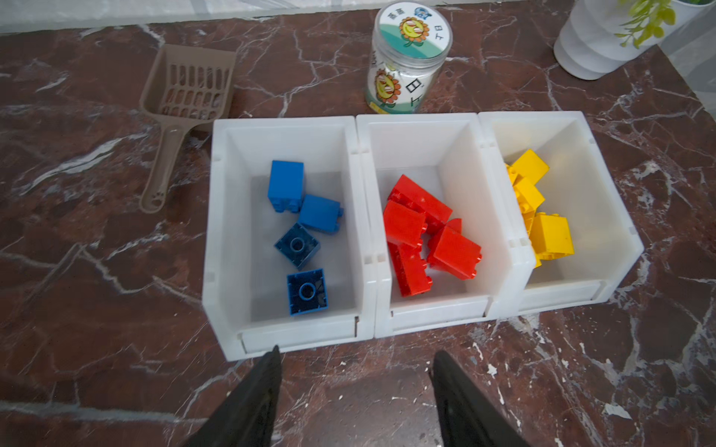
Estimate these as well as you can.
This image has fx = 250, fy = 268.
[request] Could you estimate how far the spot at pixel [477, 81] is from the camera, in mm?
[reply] 372
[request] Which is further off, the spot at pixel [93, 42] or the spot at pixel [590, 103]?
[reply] spot at pixel [590, 103]
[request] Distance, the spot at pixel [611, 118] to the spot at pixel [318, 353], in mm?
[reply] 518
